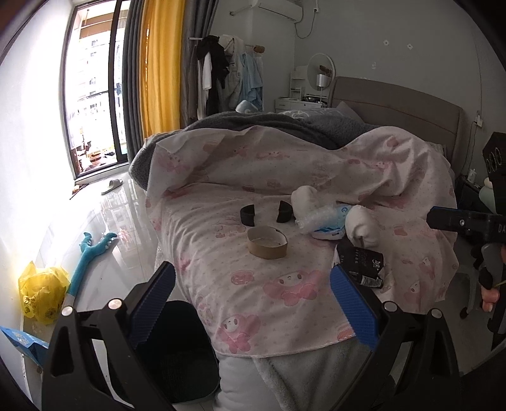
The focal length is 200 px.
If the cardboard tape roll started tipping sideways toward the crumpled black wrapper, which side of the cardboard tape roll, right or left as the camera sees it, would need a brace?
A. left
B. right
B.
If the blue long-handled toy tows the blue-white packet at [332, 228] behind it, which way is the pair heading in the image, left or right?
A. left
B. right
A.
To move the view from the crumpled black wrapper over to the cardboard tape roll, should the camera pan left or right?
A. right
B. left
B.
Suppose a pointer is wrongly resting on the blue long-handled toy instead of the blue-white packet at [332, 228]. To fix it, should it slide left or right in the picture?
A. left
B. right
B.
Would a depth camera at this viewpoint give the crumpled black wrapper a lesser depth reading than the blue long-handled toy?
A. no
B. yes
B.
